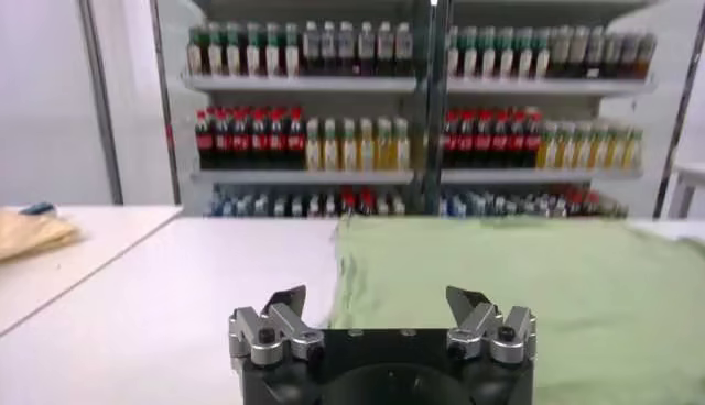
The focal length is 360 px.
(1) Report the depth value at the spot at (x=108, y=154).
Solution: 6.4 feet from the camera.
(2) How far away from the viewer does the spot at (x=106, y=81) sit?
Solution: That's 6.2 feet.
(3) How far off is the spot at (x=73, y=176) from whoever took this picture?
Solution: Roughly 6.4 feet from the viewpoint.
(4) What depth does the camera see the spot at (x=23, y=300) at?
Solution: I'd say 1.2 feet.
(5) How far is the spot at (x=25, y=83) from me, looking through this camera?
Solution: Roughly 5.9 feet.
